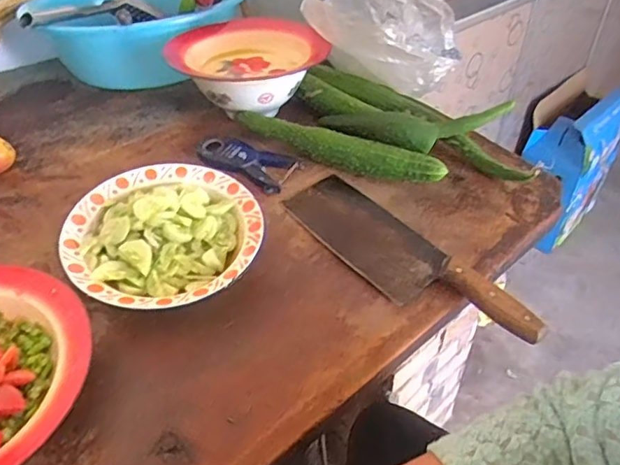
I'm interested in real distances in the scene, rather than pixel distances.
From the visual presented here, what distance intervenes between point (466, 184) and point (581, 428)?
1.363ft

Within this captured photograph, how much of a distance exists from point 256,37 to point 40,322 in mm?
529

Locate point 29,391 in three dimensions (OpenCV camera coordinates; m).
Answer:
(-0.240, 0.135, 0.477)

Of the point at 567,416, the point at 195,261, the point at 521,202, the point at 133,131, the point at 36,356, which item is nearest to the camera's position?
the point at 567,416

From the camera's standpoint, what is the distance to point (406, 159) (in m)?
0.69

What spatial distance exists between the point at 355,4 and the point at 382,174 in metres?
0.31

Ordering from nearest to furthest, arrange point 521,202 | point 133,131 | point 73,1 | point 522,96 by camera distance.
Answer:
1. point 521,202
2. point 133,131
3. point 73,1
4. point 522,96

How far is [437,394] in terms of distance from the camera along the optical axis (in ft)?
3.37

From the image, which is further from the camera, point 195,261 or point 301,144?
point 301,144

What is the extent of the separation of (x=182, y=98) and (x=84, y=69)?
0.18m

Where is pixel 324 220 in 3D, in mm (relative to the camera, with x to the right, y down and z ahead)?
(18, -15, 663)

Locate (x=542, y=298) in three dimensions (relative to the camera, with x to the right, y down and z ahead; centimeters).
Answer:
(62.1, 17.4, 148.0)

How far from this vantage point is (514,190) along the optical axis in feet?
2.33

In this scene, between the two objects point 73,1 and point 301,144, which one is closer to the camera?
point 301,144

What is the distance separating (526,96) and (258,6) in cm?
76.3

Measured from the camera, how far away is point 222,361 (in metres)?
0.54

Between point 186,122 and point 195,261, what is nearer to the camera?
point 195,261

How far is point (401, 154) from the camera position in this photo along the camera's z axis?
69.4 centimetres

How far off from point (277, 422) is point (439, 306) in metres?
0.21

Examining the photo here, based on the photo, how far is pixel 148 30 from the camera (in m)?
0.85

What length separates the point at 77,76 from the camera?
0.93 m

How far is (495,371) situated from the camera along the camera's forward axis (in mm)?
1266

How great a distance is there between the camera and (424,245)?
0.63 meters
